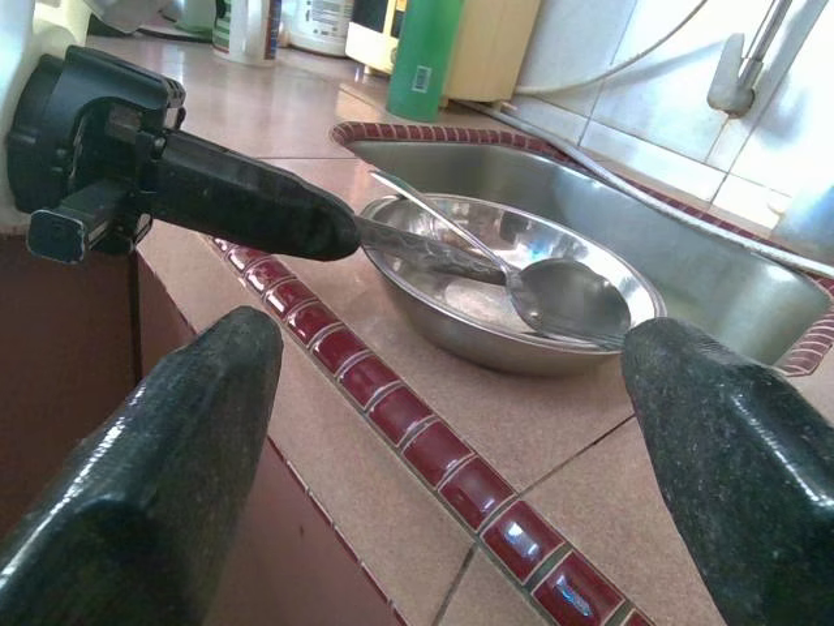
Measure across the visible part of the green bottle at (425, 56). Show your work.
Real size ~ 5.6 cm
Edge pixels: (397, 50), (448, 62)
Apparent size = sqrt((448 - 397)**2 + (62 - 50)**2) = 52 px
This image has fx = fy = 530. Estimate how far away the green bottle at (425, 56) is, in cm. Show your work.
Depth = focal length * real size / apparent size = 530 * 5.6 / 52 = 57.1 cm
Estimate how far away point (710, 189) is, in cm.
60.6
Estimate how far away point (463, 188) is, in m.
0.644
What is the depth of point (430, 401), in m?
0.193
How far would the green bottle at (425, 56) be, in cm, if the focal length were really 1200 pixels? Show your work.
Depth = focal length * real size / apparent size = 1200 * 5.6 / 52 = 129.2 cm
